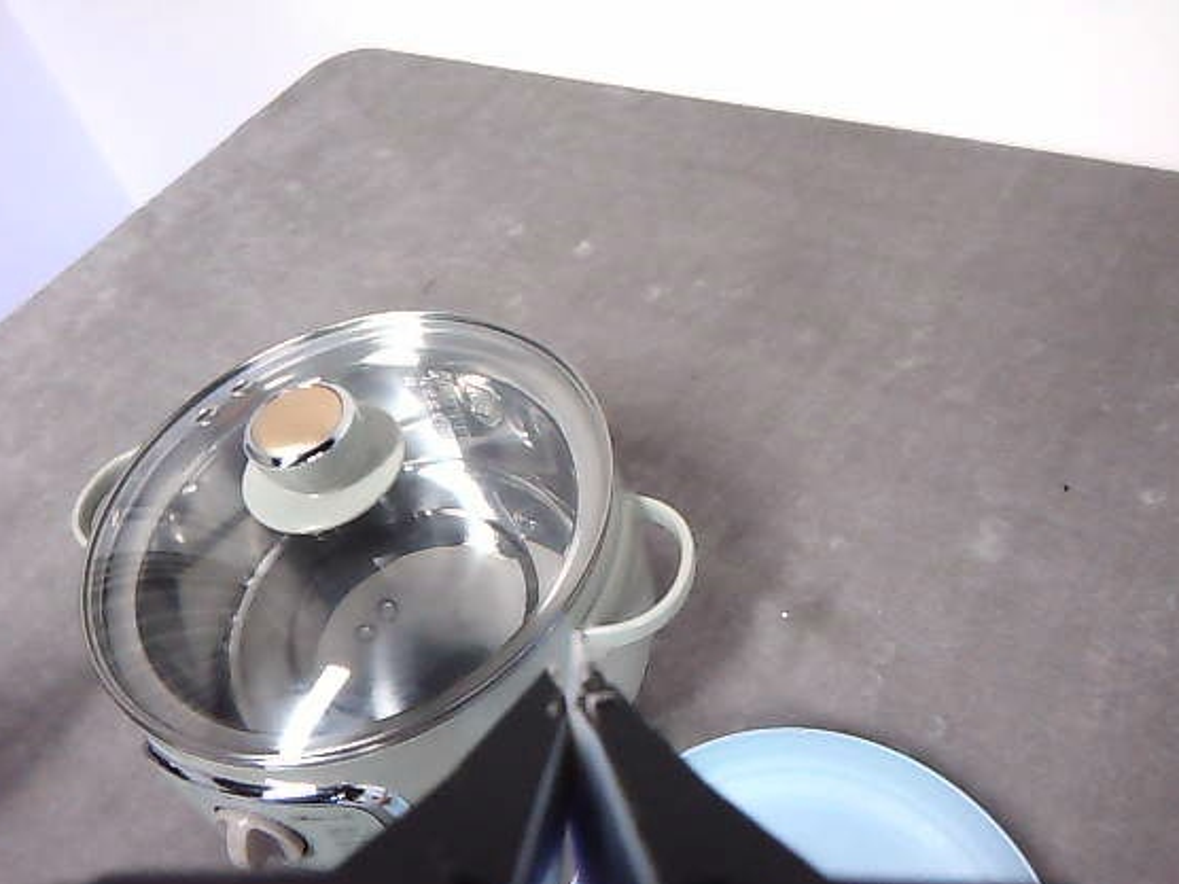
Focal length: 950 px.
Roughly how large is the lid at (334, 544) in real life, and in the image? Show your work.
Actual size: about 20.9 cm
Endpoints: (125, 707), (566, 365)
Size in pixels = sqrt((566 - 125)^2 + (707 - 365)^2) = 558 px
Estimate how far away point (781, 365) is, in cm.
56.7
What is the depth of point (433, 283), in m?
0.670
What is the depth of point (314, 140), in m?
0.821
